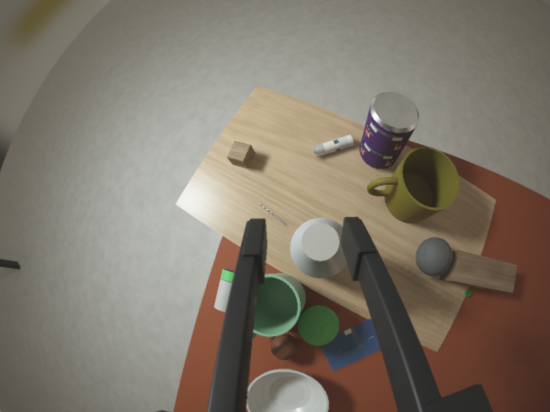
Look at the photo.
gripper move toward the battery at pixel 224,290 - Left 98 millimetres, down 189 millimetres, forward 136 millimetres.
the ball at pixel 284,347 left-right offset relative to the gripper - Left 11 millimetres.
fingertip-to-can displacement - Right 113 millimetres, up 31 millimetres, forward 173 millimetres.
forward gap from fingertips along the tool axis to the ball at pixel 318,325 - 76 millimetres.
